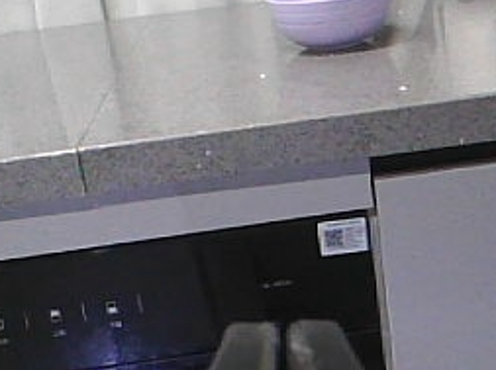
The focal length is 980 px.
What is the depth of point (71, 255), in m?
0.807
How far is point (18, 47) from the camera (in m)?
1.242
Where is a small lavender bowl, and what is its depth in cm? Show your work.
Position in the image: (322, 14)
Endpoints: (277, 23), (389, 4)
Size in the image = sqrt((389 - 277)^2 + (23 - 4)^2) = 114 px
Real size ≈ 11.2 cm
Distance from the camera = focal length * real size / size in the image = 980 * 11.2 / 114 = 96.3 cm
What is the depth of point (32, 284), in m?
0.813
